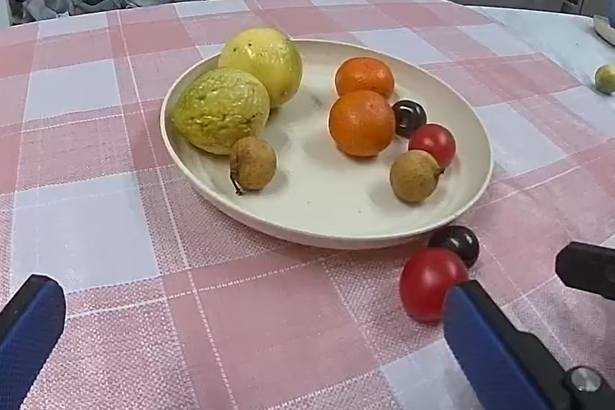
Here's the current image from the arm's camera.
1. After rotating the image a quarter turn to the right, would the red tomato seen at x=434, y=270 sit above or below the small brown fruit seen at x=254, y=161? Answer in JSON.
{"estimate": "below"}
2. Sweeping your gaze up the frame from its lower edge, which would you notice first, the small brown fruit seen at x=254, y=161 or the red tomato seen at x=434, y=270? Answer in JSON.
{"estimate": "the red tomato"}
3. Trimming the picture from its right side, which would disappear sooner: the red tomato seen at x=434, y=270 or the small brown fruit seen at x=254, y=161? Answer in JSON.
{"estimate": "the red tomato"}
